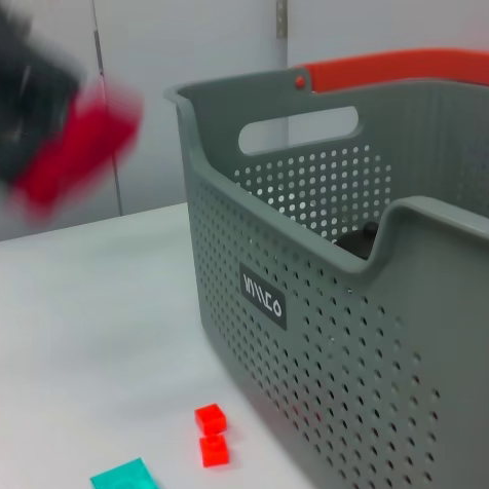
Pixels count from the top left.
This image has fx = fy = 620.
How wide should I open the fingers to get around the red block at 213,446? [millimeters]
roughly 16 millimeters
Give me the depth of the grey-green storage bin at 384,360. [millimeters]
Roughly 253 millimeters from the viewpoint.
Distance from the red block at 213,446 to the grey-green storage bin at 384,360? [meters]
Around 0.156 meters.
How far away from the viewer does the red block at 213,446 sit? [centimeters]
About 37.4 centimeters.
